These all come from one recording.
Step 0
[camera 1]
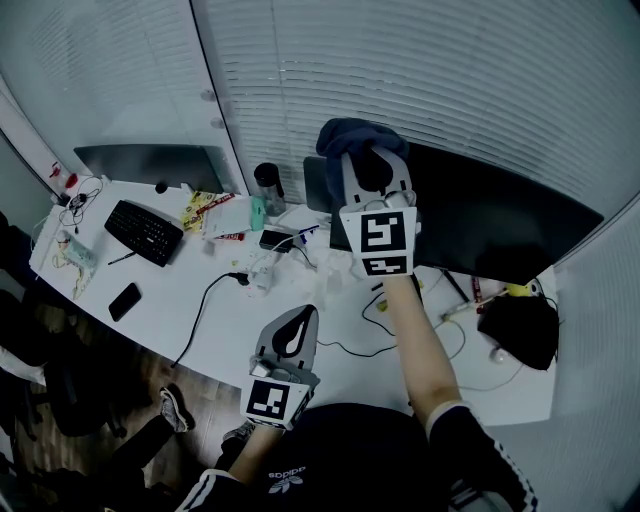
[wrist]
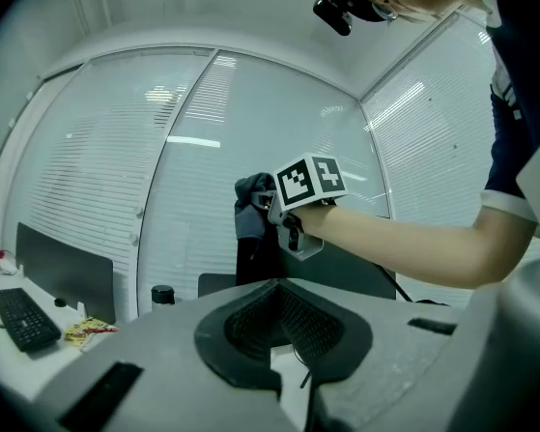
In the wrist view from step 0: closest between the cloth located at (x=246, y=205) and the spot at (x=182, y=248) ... the cloth located at (x=246, y=205)
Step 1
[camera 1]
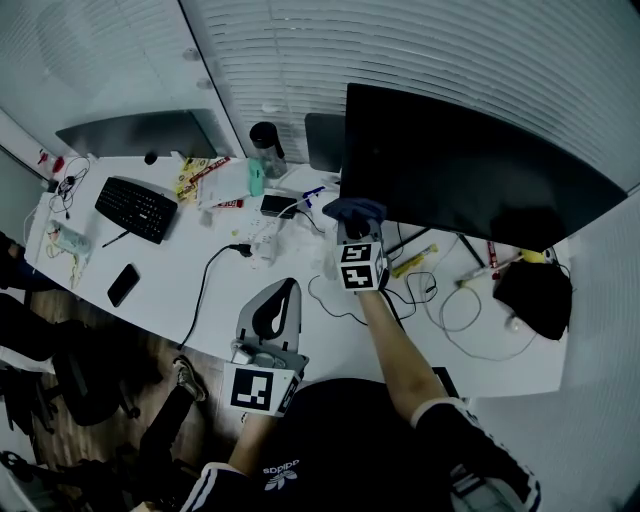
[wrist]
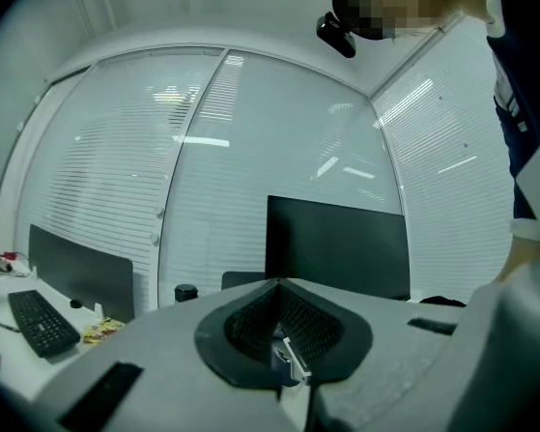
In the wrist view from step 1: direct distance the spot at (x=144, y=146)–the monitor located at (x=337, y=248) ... 0.82 metres
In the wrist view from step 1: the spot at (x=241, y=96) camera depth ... 0.61 metres
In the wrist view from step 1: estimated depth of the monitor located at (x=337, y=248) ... 0.38 metres
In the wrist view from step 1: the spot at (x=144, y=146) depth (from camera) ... 0.47 metres
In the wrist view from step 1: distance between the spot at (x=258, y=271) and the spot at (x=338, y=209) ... 0.34 metres
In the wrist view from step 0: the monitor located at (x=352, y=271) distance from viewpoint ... 0.40 metres
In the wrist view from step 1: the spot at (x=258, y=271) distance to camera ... 0.51 metres
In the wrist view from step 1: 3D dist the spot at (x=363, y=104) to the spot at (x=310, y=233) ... 1.29 metres
